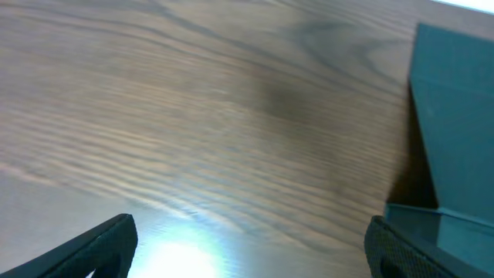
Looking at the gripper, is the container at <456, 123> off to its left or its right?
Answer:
right
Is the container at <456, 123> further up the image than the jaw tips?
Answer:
yes
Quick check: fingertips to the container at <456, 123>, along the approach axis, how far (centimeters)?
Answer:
approximately 19.0 cm
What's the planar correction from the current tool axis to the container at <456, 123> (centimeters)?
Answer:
23.5 cm to the right, 3.5 cm down
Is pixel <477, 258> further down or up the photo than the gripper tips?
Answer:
down
